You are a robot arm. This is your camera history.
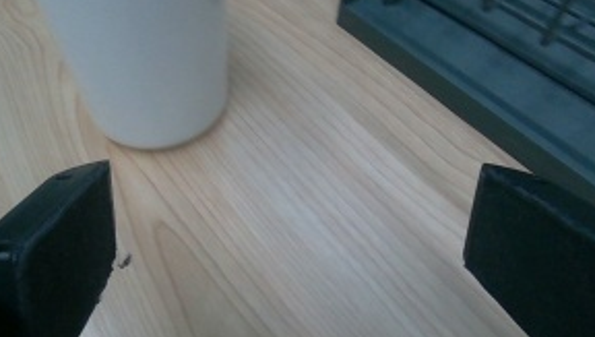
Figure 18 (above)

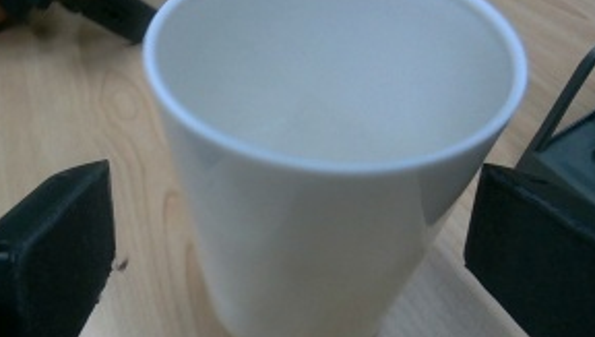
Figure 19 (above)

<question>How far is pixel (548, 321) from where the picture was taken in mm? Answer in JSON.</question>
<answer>{"value_mm": 80}</answer>
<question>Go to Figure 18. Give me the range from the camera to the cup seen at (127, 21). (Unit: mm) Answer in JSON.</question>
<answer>{"value_mm": 140}</answer>
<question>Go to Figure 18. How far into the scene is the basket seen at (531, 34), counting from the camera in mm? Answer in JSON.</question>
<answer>{"value_mm": 222}</answer>
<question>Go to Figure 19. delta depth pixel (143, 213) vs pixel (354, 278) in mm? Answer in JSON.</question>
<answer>{"value_mm": 79}</answer>
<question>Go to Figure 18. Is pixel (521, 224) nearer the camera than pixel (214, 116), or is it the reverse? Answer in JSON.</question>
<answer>{"value": "pixel (521, 224)"}</answer>
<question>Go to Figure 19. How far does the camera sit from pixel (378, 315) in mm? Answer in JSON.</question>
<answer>{"value_mm": 133}</answer>
